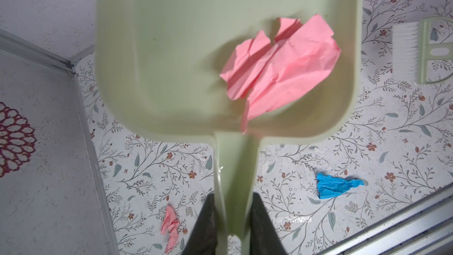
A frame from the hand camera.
**Question:** Straight-line distance, gripper fingertips to the pale green brush at x=413, y=51? Measure in mm.
**Answer:** The gap is 416 millimetres.

**Question:** Are my finger tips less than 300 millimetres off from the blue scrap at x=332, y=186? Reply YES or NO.
**Answer:** NO

**Question:** What horizontal-and-vertical displacement aligns the gripper with the pale green plastic dustpan at x=183, y=3? Measure in mm.
**Answer:** I'd say 26 millimetres left and 91 millimetres up.

